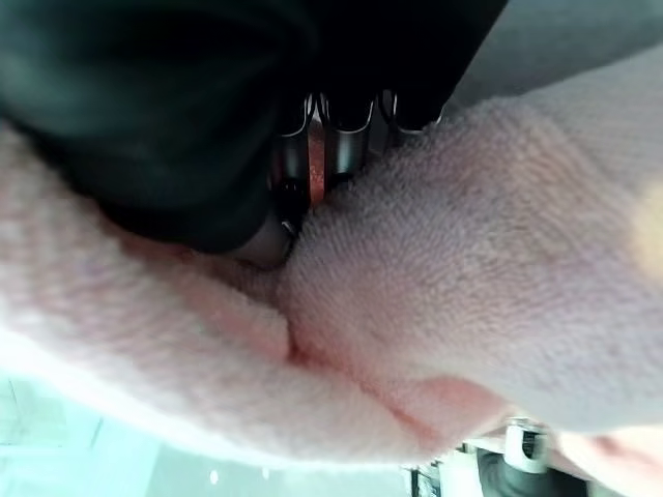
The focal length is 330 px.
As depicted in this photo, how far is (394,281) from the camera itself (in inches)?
3.15

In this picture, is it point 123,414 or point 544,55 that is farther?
point 544,55

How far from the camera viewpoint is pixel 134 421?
0.071m

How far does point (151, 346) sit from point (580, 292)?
3.56 inches

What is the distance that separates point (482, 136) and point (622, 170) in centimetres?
3.1

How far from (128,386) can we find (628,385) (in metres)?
0.105

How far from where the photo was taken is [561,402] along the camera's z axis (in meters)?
0.081

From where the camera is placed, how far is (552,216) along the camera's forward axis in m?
0.077

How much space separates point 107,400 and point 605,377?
0.347 feet

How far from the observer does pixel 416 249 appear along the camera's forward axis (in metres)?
0.080

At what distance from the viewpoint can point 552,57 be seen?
95 mm

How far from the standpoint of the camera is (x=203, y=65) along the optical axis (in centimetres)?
5.1

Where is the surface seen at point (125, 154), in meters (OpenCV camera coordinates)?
(-0.030, -0.017, 0.052)

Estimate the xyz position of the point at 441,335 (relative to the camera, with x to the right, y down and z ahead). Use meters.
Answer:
(0.031, 0.018, 0.081)

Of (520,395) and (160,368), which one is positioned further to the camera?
(520,395)

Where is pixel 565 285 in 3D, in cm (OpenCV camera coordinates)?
(5.6, 0.5, 7.4)

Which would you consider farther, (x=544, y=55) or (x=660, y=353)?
(x=544, y=55)

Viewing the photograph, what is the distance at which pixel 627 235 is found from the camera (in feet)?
0.240

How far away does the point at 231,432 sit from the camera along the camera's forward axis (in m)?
0.069

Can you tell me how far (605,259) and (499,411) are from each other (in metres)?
0.049

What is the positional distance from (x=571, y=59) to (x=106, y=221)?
129 millimetres
